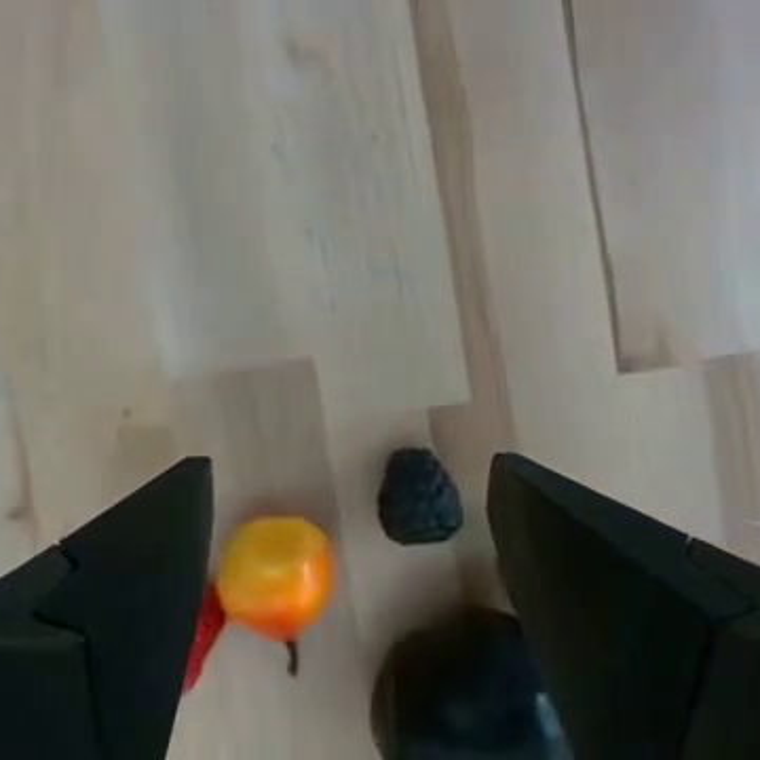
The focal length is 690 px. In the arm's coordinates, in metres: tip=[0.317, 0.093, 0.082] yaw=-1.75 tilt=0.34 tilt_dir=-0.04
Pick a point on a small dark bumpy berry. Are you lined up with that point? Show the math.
Small dark bumpy berry: at (419, 495)
Going straight down, the gripper lands at: (351, 435)
Offset right in the picture ≈ 0.019 m
Offset up in the picture ≈ -0.015 m
Picture right, in the arm's axes = (cos(yaw), sin(yaw)) = (cos(-1.75), sin(-1.75)) = (-0.178, -0.984)
Picture up, in the arm's axes = (-sin(yaw), cos(yaw)) = (0.984, -0.178)
Move = offset right × picture right + offset up × picture up = 0.019 × (-0.178, -0.984) + (-0.015) × (0.984, -0.178) = (-0.018, -0.016) m
New position = tip + move = (0.317, 0.093) + (-0.018, -0.016) = (0.299, 0.077) m
Distance to move = √((-0.018)² + (-0.016)²) = 0.024 m
Lined up (within 0.02 m)? 0.024 ≥ 0.02, so no
